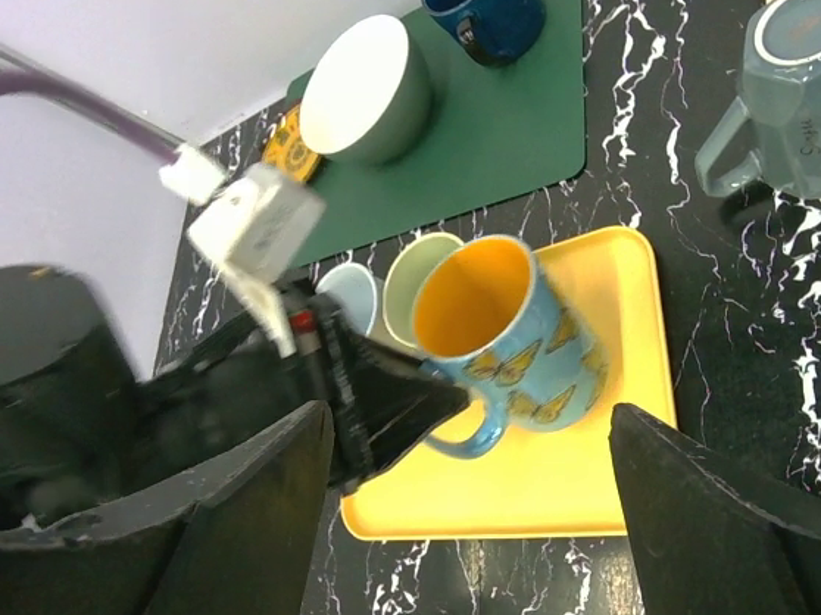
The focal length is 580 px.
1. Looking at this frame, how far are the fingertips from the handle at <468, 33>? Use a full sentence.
The distance separating the handle at <468, 33> from the fingertips is 443 mm.
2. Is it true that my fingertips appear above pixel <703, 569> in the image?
Yes.
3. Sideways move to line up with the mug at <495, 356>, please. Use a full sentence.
To line the gripper up with the mug at <495, 356>, it needs to move 12 mm right.
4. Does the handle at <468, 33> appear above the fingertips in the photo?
Yes.
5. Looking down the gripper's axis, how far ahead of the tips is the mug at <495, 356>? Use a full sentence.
The remaining forward travel before the fingers are even with the mug at <495, 356> is 111 mm.
